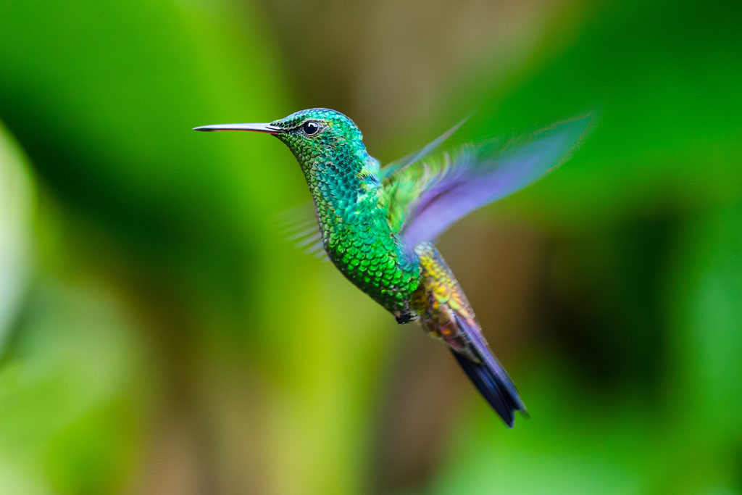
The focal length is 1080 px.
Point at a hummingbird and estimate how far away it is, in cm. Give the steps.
Position in the image: (413, 221)
Opposite edges: (312, 109), (523, 411)
Size in the image = √((523 − 312)² + (411 − 109)²) = 368 px
Real size ≈ 7.5 cm
Distance = focal length × real size / size in the image = 1080 × 7.5 / 368 = 22.0 cm
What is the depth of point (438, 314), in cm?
24.1
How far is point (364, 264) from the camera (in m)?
0.218
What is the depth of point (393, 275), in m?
0.222
